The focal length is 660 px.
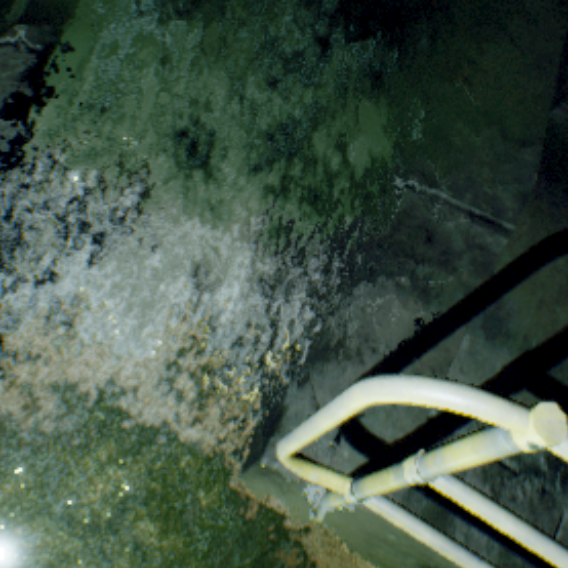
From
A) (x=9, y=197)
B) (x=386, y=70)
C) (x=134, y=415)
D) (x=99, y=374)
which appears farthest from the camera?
(x=134, y=415)

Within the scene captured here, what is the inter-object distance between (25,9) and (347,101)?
1.37 meters

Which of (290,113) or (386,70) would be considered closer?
(290,113)

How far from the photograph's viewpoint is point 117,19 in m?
2.88

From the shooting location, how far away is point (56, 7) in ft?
8.80

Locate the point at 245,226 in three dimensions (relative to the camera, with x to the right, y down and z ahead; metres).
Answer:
(-0.15, -0.26, 2.82)

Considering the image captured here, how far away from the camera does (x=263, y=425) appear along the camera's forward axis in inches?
103

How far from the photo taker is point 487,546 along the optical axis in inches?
89.0

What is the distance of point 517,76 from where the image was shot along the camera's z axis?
10.1ft

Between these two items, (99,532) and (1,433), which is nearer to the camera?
(1,433)

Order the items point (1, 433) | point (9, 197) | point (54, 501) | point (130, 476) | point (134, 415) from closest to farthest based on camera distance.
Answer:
point (9, 197)
point (134, 415)
point (1, 433)
point (130, 476)
point (54, 501)

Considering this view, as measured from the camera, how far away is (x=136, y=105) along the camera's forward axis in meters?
2.81

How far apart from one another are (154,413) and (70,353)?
120cm

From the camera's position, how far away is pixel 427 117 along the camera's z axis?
9.55 feet

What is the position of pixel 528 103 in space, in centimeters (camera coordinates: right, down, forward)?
(121, -89, 302)

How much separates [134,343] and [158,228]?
1.45ft

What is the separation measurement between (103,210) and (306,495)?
1310 mm

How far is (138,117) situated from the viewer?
9.19ft

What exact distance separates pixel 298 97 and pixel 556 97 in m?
1.29

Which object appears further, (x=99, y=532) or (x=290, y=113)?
(x=99, y=532)

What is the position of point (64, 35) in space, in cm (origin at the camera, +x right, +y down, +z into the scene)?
(-87, -102, 269)

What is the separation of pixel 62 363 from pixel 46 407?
1511 millimetres

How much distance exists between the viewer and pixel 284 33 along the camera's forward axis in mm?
3055
